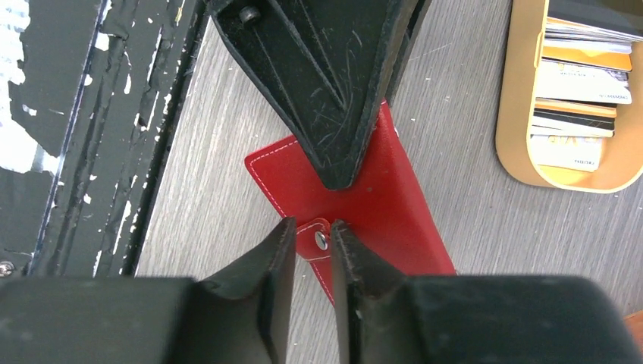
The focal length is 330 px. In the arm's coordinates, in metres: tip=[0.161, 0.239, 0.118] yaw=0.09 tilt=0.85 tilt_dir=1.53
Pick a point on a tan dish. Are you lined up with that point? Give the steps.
Tan dish: at (516, 129)
Going straight down, the gripper lands at: (310, 224)
Error right in the picture ≈ 0.161 m
Error up in the picture ≈ 0.057 m
Picture right, in the arm's axes = (cos(yaw), sin(yaw)) = (cos(0.09), sin(0.09)) = (0.996, 0.090)
Picture up, in the arm's axes = (-sin(yaw), cos(yaw)) = (-0.090, 0.996)
Move = error right · picture right + error up · picture up = 0.161 · (0.996, 0.090) + 0.057 · (-0.090, 0.996) = (0.155, 0.071) m
New position = tip + move = (0.161, 0.239) + (0.155, 0.071) = (0.316, 0.310) m
Length of the move = √(0.155² + 0.071²) = 0.170 m
Lined up (within 0.02 m)? 0.170 ≥ 0.02, so no
